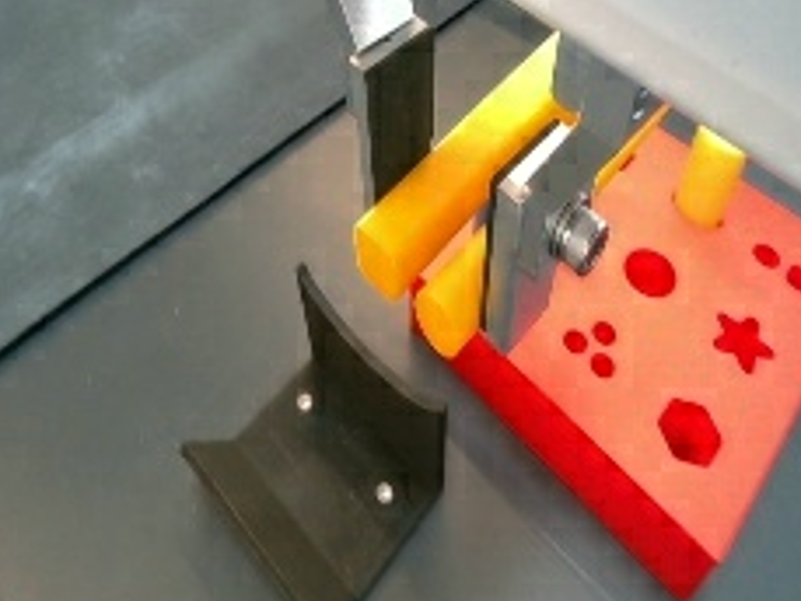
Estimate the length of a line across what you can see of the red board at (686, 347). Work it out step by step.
Real size ≈ 23.5 cm
Endpoints: (568, 481), (800, 219)
Size in the image = √((800 - 568)² + (481 - 219)²) = 350 px
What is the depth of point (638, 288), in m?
0.396
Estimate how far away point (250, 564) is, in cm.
32.9
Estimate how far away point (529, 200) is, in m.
0.110
